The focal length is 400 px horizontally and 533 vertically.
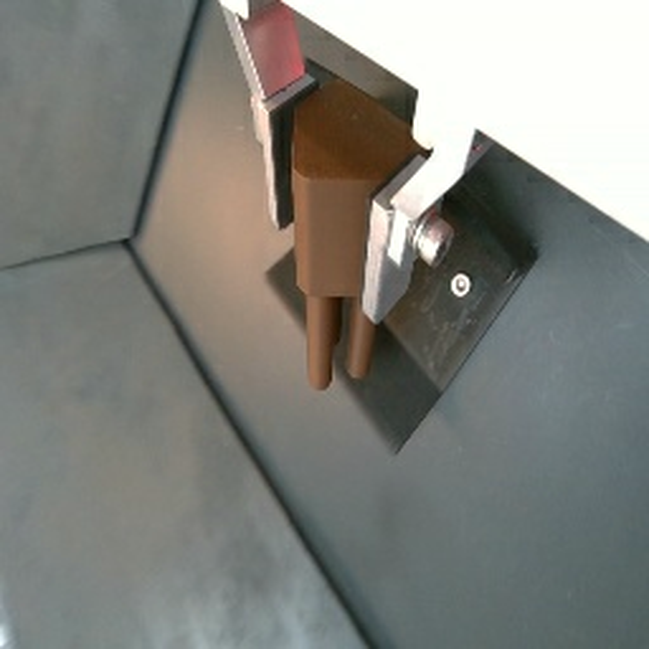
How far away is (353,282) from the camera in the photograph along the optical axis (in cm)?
13.1

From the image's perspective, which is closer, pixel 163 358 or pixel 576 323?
pixel 576 323

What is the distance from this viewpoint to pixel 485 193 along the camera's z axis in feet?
0.71

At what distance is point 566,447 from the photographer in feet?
0.68

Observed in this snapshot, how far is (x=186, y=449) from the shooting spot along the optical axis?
334 millimetres

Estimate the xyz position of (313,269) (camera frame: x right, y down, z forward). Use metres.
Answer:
(-0.001, -0.013, 0.128)

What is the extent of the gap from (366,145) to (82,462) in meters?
0.33

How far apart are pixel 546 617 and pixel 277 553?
181 mm

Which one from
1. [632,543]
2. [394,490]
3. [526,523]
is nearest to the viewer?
[632,543]

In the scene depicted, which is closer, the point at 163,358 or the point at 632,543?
the point at 632,543

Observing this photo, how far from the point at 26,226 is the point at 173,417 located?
21.1 centimetres

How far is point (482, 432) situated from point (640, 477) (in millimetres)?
73

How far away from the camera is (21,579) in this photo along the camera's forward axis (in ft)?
1.02

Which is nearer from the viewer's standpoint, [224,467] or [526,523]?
[526,523]

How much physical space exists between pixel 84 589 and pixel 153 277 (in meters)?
0.21

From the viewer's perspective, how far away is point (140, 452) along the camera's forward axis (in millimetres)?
335

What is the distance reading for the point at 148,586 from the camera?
0.994 ft

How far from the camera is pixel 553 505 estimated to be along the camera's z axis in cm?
21.5

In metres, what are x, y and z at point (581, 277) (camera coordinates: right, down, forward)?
(0.132, -0.018, 0.196)

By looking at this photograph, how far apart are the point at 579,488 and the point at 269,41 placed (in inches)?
8.59

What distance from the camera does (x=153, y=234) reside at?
0.38 m

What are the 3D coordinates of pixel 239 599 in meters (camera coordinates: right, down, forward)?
(-0.059, 0.156, 0.297)

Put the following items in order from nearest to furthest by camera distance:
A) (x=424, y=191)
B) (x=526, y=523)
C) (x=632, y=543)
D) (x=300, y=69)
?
(x=424, y=191) → (x=300, y=69) → (x=632, y=543) → (x=526, y=523)
